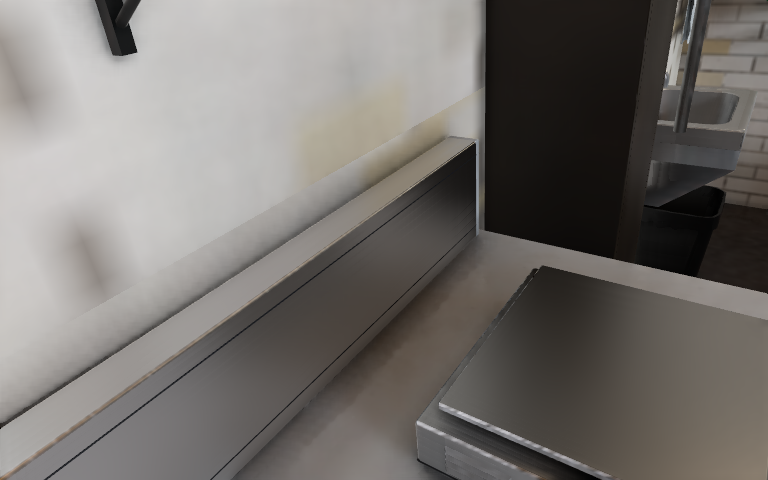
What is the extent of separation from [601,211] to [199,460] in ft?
2.26

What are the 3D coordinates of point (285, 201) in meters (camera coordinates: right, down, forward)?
(-0.102, -0.040, 0.554)

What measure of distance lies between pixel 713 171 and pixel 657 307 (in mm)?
1015

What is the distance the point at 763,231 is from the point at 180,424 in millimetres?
2864

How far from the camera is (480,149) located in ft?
3.03

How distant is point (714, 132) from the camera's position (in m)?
1.31

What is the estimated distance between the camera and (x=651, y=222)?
2065 mm

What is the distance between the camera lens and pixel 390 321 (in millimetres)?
685

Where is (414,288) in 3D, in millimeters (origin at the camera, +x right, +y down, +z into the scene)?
(41, 65, 716)

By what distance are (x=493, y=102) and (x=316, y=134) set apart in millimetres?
418

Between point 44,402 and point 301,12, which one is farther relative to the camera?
point 301,12

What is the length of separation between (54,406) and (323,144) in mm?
345

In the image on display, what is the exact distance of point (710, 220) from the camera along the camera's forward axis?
1.94 metres

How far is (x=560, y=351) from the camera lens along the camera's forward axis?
19.72 inches

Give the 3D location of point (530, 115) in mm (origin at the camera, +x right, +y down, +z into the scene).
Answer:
(234, -199, 858)

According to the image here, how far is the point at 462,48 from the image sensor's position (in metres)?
0.80

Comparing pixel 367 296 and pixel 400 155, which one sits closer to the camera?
pixel 367 296

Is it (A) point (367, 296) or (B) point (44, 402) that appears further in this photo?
(A) point (367, 296)

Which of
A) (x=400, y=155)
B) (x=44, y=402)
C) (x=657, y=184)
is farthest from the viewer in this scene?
(x=657, y=184)

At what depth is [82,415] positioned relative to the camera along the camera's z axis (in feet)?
1.20

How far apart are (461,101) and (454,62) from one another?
6.6 centimetres

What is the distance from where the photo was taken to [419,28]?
2.262 feet

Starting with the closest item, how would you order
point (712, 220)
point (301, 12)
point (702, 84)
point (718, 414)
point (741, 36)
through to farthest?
point (718, 414), point (301, 12), point (712, 220), point (741, 36), point (702, 84)
